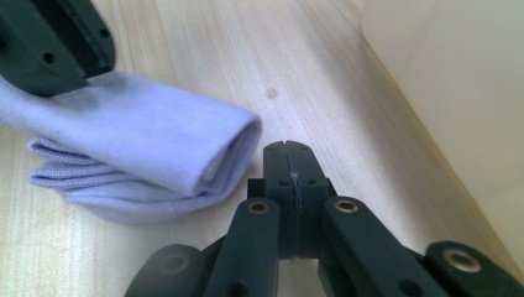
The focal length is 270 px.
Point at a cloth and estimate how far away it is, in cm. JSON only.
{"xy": [146, 146], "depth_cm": 8.0}
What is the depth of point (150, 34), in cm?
15.8
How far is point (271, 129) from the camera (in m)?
0.124
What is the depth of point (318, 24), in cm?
15.3
